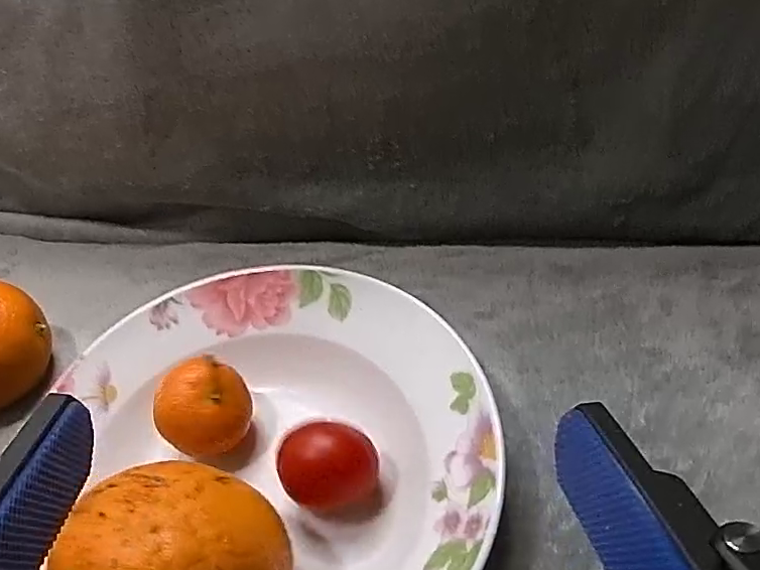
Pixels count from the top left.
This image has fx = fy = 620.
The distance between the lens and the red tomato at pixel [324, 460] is 19 cm.
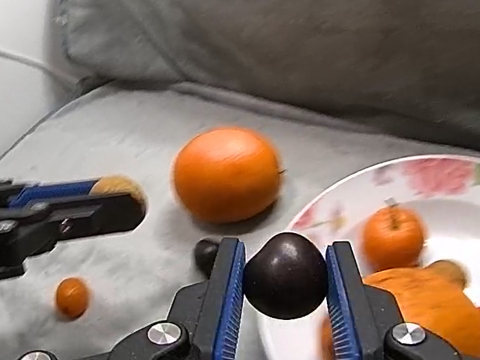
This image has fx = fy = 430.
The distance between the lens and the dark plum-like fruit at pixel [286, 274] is 11 cm.
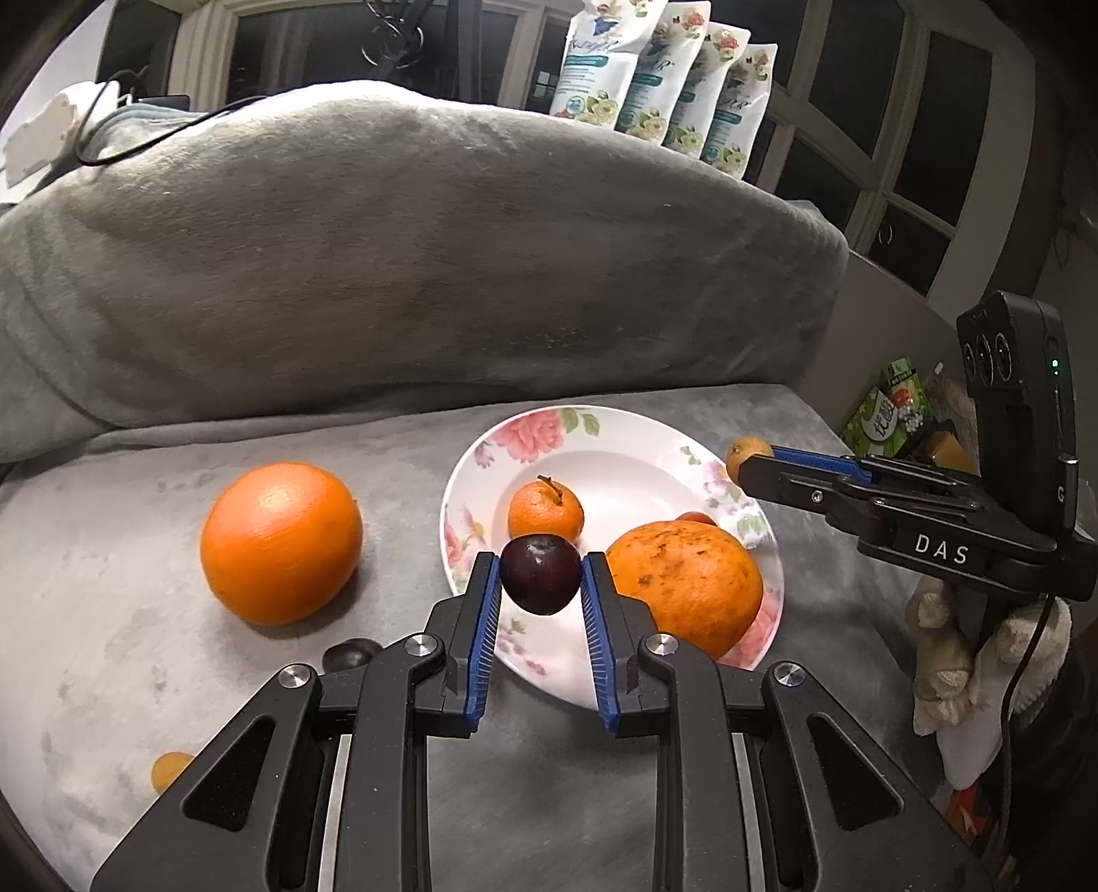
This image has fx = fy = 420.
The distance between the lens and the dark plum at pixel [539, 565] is 11 cm.
